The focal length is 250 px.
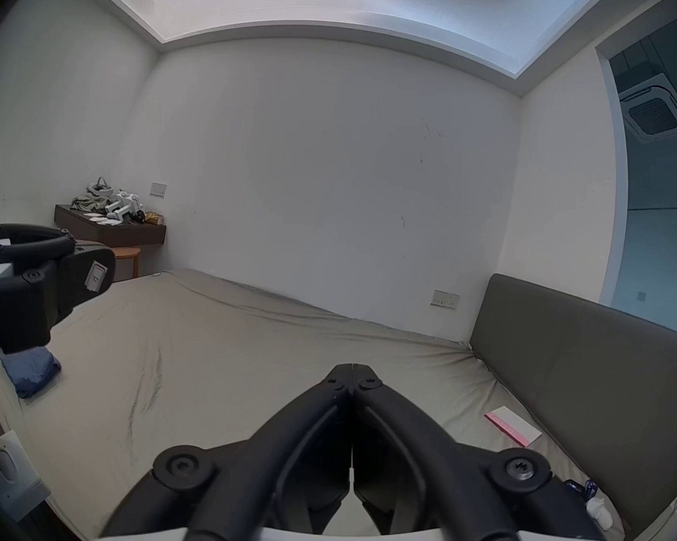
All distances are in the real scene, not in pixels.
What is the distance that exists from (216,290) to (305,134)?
3.562ft

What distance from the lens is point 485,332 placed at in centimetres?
123.9

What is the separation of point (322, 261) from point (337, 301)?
0.262 meters

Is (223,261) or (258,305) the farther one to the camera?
(223,261)

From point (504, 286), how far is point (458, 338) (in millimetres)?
485

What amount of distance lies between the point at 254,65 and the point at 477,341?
8.039 feet

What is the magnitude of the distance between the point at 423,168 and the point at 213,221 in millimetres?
1392

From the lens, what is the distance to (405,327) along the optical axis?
1472 mm

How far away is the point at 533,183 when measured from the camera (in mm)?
1075

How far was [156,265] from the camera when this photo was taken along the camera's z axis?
62.76 inches

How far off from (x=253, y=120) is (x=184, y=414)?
5.435ft

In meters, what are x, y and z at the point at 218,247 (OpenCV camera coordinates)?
(-0.805, -0.149, 1.520)

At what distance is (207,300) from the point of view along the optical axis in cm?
114.9

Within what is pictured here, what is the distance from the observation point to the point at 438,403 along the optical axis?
758 mm

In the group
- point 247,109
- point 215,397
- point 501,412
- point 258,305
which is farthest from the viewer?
point 247,109

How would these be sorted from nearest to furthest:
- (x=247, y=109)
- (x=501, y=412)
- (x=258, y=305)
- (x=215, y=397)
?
(x=215, y=397), (x=501, y=412), (x=258, y=305), (x=247, y=109)

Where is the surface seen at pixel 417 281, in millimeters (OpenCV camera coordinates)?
(476, 68, 1430)

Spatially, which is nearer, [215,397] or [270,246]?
[215,397]

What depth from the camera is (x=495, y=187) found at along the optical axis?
4.273 ft

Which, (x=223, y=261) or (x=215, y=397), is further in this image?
(x=223, y=261)

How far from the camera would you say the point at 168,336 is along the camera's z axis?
73.8cm

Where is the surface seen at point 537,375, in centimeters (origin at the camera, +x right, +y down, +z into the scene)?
(80.4, 44.4, 71.8)

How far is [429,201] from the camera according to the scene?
136.2 cm
